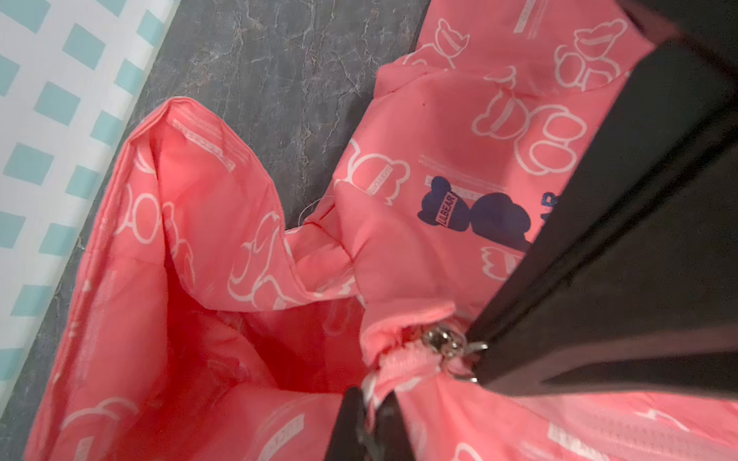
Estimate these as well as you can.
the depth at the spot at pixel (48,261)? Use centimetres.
The camera is 34.9 centimetres from the spot at pixel (48,261).
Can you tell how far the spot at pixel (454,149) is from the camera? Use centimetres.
About 22.2 centimetres from the camera.
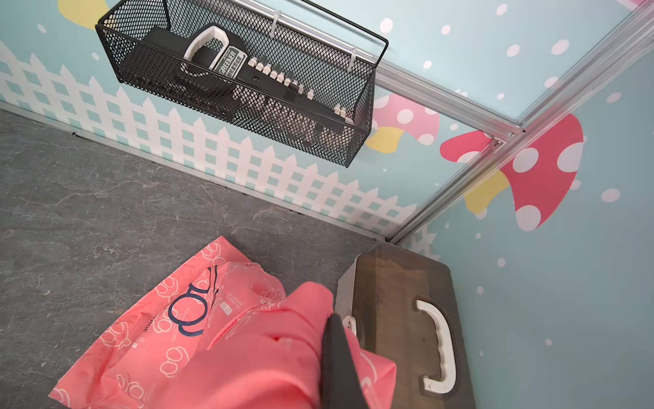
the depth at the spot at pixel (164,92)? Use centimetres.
The camera is 34.3 centimetres from the spot at pixel (164,92).
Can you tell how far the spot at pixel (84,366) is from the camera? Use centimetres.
About 36.1 centimetres from the camera.
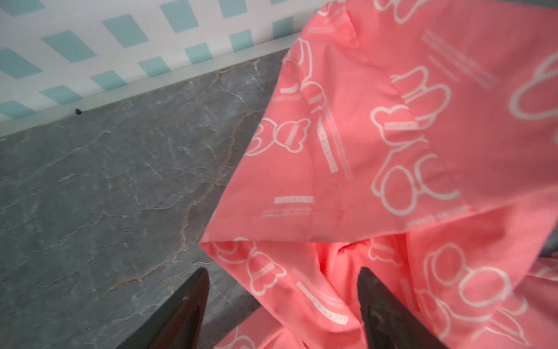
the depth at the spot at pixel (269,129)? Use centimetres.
The camera is 17.8 centimetres from the spot at pixel (269,129).
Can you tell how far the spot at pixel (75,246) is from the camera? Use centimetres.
About 19.1 centimetres from the camera.
